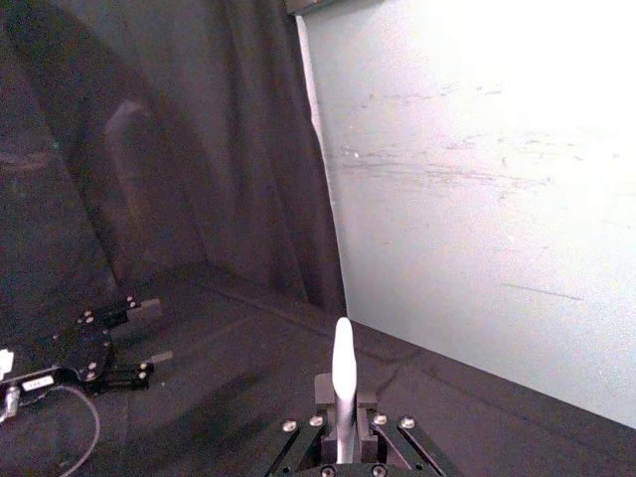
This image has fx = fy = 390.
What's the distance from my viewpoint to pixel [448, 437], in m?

Estimated at 0.355 m.

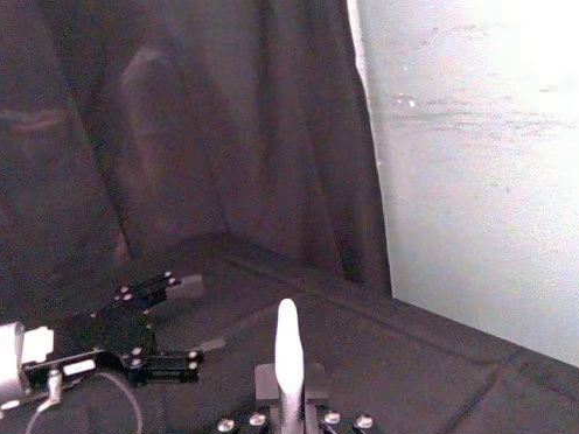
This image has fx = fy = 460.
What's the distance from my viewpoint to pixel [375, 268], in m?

Estimated at 0.945 m.

